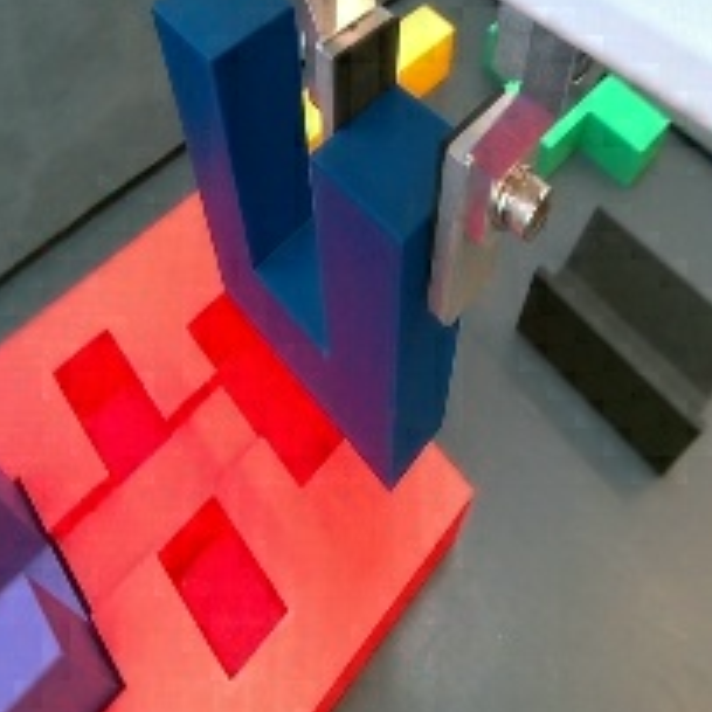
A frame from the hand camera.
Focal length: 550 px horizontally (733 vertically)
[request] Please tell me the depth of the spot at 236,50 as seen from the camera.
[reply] 16.0 centimeters
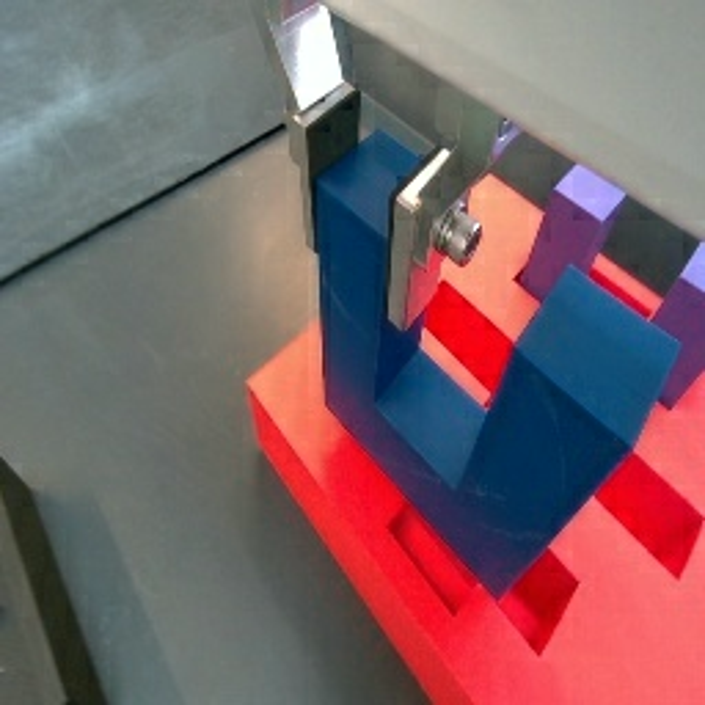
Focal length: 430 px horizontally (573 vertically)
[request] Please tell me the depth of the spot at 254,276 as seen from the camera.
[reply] 35.0 centimeters
